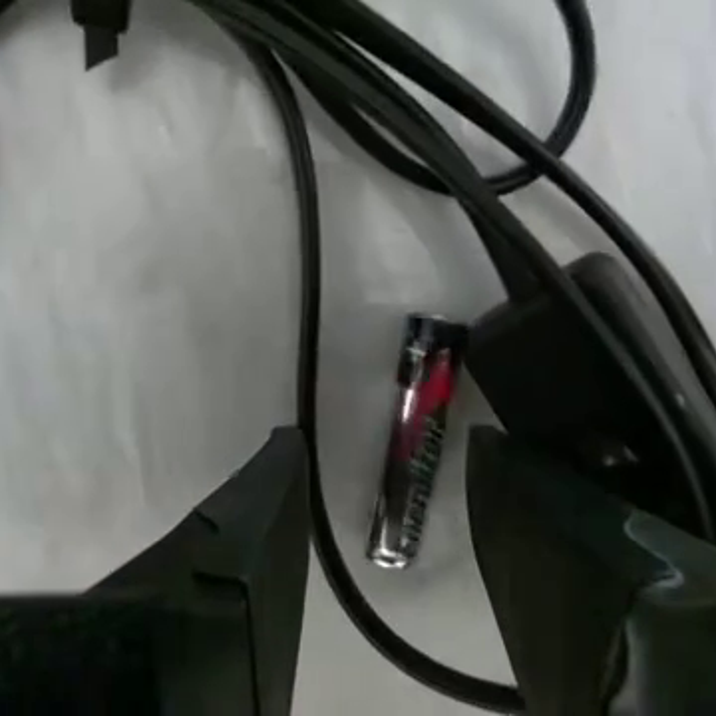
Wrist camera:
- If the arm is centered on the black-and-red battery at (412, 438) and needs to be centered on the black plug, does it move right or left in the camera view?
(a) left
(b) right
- b
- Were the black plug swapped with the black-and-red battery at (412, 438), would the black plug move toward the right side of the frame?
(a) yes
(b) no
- b
